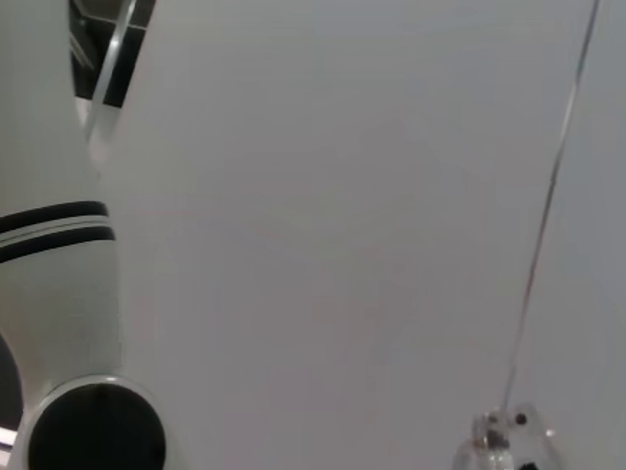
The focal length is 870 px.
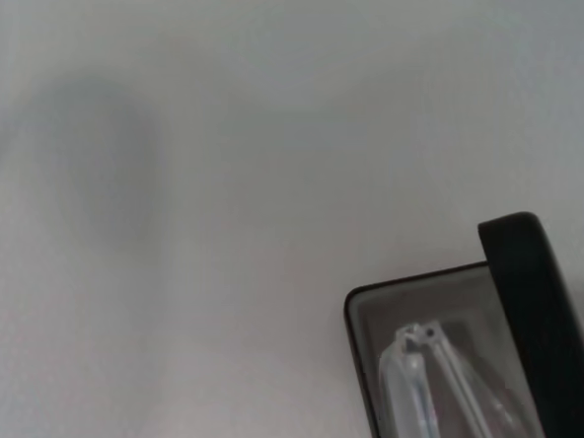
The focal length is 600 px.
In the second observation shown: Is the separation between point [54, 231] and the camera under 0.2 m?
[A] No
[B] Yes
[A] No
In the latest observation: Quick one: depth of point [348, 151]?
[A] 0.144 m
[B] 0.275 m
[B] 0.275 m
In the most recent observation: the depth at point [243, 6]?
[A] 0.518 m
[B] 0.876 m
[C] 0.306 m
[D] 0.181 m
[C] 0.306 m
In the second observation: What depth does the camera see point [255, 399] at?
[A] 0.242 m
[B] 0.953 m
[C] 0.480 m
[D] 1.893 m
[A] 0.242 m
